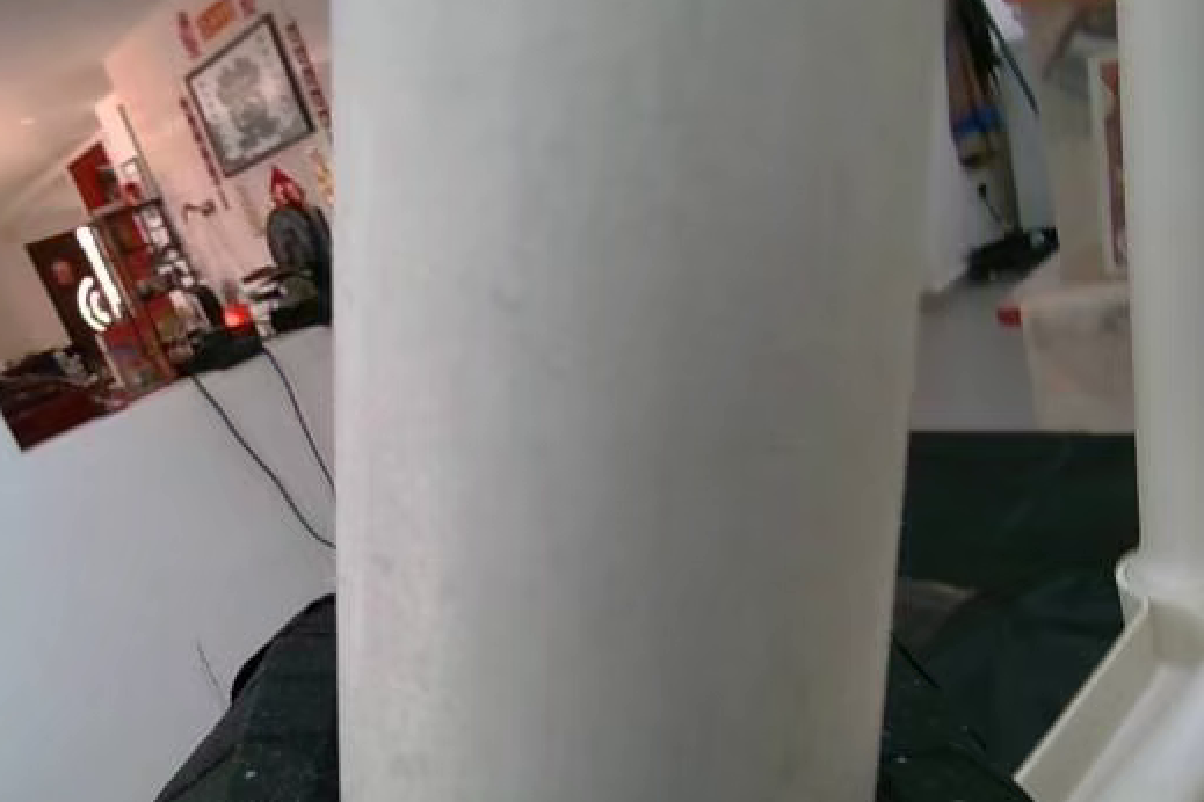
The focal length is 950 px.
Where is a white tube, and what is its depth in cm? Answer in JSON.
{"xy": [567, 462], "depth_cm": 5.4}
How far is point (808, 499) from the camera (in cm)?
5.5
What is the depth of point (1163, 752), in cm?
35.2
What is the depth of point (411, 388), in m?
0.057
